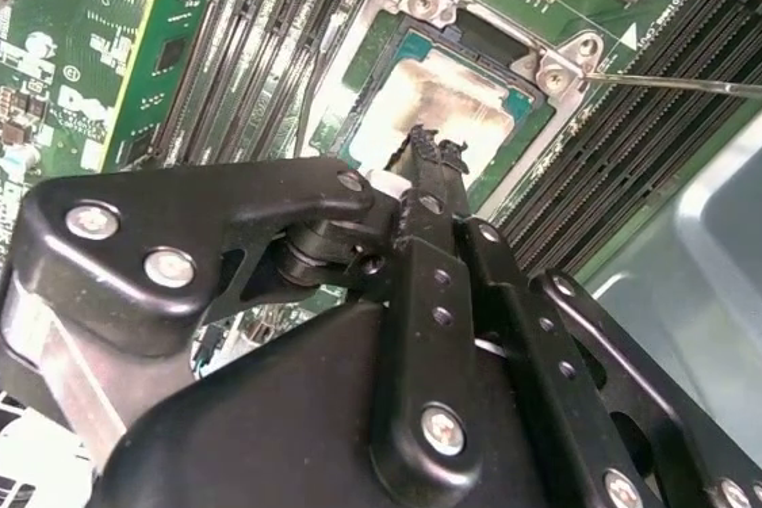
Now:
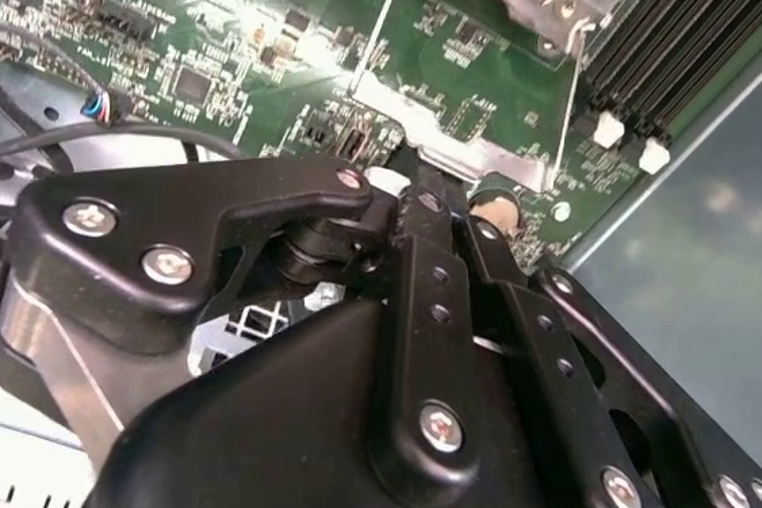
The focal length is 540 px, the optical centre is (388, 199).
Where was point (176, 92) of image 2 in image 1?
hidden
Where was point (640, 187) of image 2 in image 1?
hidden
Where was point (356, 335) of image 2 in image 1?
on the gripper
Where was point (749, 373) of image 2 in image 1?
hidden
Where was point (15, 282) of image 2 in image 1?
on the gripper
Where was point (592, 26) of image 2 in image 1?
hidden
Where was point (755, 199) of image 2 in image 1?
hidden
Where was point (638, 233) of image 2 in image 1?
hidden
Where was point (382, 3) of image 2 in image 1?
hidden
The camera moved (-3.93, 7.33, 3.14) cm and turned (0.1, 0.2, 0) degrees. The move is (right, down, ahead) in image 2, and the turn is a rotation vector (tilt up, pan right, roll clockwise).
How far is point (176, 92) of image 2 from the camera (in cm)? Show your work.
Match in image 1: hidden, so can't triangulate
Depth by eye ≈ 19.1 cm
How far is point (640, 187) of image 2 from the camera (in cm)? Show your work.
Match in image 1: hidden, so can't triangulate
Depth by eye ≈ 20.4 cm
